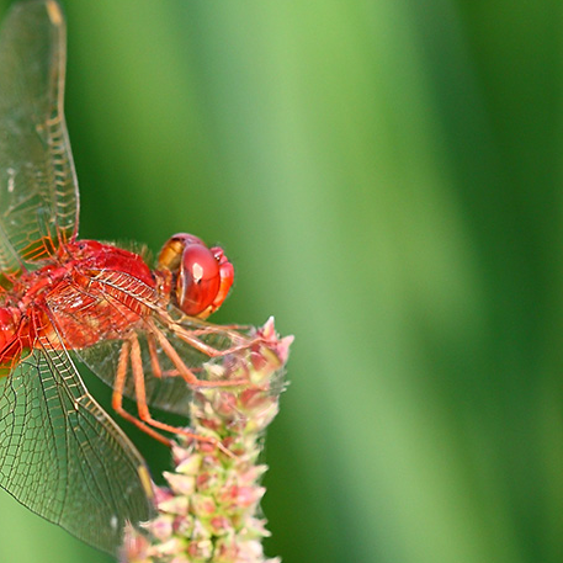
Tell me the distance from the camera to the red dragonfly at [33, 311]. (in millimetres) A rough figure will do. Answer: 89 millimeters
